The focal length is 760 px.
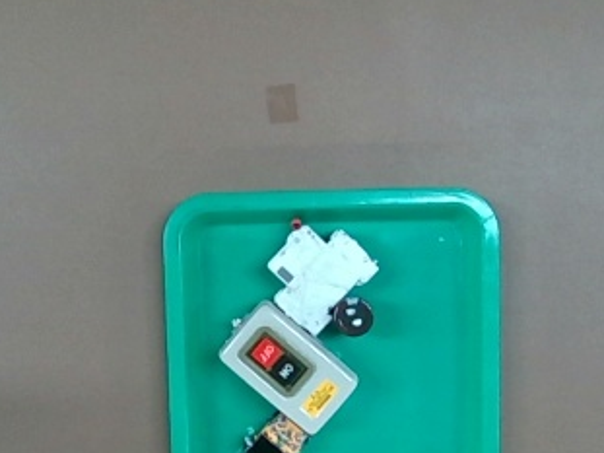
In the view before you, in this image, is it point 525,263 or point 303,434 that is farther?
point 525,263

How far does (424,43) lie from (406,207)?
132mm

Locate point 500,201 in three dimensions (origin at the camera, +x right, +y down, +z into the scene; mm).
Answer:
(161, -19, 625)

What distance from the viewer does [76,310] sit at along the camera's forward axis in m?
0.609

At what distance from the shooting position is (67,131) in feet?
2.016

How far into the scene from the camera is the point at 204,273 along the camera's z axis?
61.1 cm

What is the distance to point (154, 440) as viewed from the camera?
0.607 m

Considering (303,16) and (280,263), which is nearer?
(280,263)

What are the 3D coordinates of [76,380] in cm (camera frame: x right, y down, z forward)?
(-18.7, 12.7, 60.7)

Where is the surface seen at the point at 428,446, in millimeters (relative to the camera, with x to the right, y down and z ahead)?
(105, 183, 613)

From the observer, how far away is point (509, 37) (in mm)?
630

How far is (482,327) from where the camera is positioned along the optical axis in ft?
1.962

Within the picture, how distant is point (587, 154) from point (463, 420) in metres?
0.239

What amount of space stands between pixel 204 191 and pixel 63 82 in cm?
14.3

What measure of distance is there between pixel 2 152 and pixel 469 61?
38.2 cm

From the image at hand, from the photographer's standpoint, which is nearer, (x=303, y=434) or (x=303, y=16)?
(x=303, y=434)

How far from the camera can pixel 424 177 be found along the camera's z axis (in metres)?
0.624

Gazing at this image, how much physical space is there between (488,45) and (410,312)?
0.221 meters

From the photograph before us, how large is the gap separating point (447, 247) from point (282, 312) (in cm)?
14.7

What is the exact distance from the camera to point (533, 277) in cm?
62.4

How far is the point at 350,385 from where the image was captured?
0.569m
